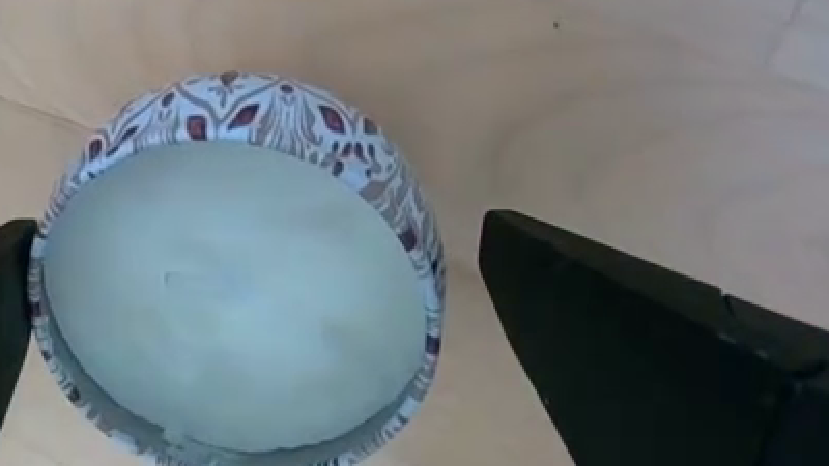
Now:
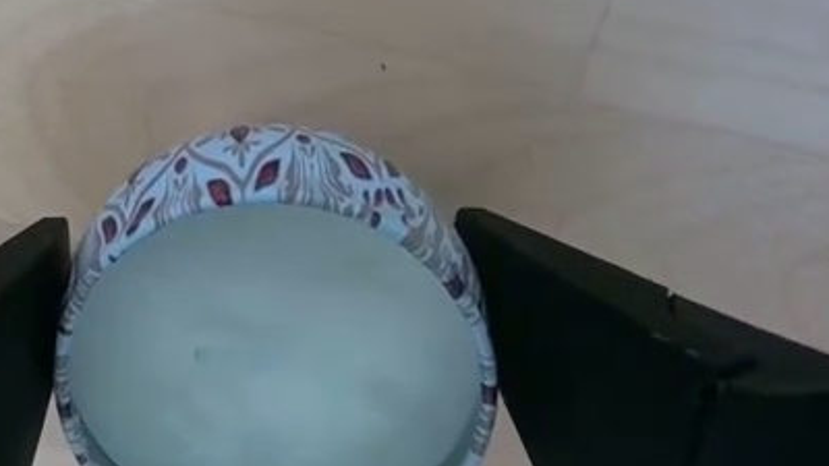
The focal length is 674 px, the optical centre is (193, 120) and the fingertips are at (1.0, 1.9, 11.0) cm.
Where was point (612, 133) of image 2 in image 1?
[801, 109]
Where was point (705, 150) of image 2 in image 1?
out of view
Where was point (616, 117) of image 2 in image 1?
[810, 94]
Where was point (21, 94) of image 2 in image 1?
[182, 21]
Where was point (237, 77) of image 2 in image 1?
[403, 20]
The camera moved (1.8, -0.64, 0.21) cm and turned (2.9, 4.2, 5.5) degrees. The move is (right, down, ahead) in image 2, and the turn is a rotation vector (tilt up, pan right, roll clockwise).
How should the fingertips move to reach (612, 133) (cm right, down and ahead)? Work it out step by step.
Match in image 1: (801, 109)
Lens distortion: small
With the camera's turn undone = (801, 109) rotated by (-2.9, -4.2, -5.5) degrees = (714, 90)
Parallax in x = 714 - 612 = 102 px
Pixels from centre = 714 - 193 = 521 px
Depth = (focal length * move right - pixels from centre * move ahead) / parallax = (674 * 1.8 - 521 * 0.21) / 102 = (1213.2 - 109.41) / 102 = 1103.79 / 102 = 10.8 cm
Right of the camera = (x - centre x) * depth / focal length = (612 - 193) * 10.8 / 674 = 6.7 cm
Down from the camera = (y - centre y) * depth / focal length = (133 - 120) * 10.8 / 674 = 0.2 cm
From the fingertips = (right, down, depth) - fingertips = (6.7, 0.2, 10.8) - (1.0, 1.9, 11.0) = (5.7, -1.7, -0.2) cm
Between the fingers? no
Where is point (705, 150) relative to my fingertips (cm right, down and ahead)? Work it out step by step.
Match in image 1: out of view, so can't triangulate
Depth by eye ≈ 10.7 cm
Right of the camera ≈ 8.3 cm
Down from the camera ≈ 0.5 cm
From the fingertips = (right, down, depth) - fingertips = (8.3, 0.5, 10.7) - (1.0, 1.9, 11.0) = (7.3, -1.4, -0.3) cm
Between the fingers? no
